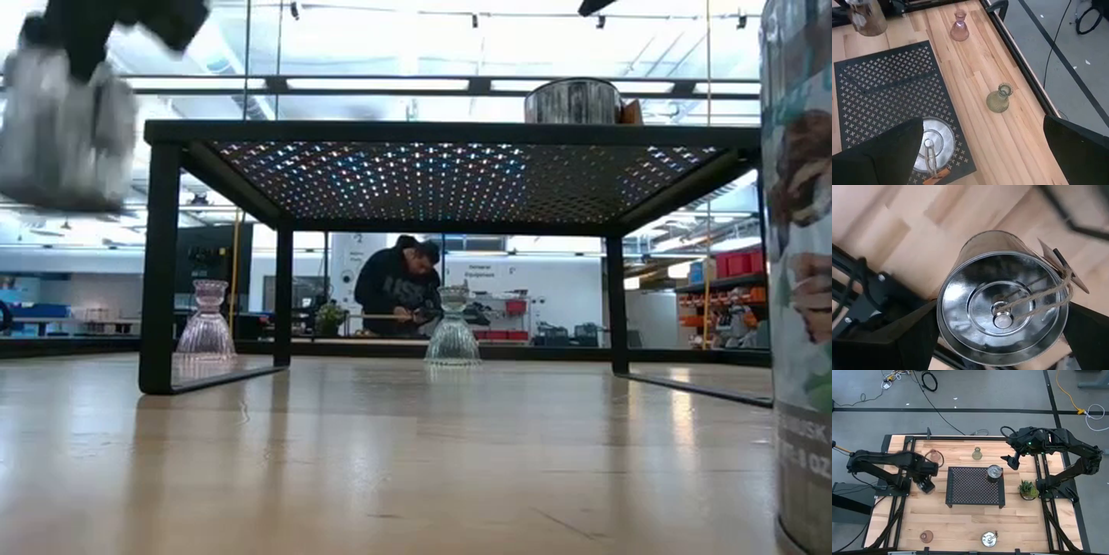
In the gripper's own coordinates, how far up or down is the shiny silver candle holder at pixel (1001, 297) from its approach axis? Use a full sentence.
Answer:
The tool-frame vertical offset from the gripper line to the shiny silver candle holder at pixel (1001, 297) comes out to 0.015 m up.
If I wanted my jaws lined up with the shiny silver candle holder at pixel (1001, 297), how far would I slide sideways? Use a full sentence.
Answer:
The off-center distance of the shiny silver candle holder at pixel (1001, 297) from the gripper centerline is 0.002 m to the left.
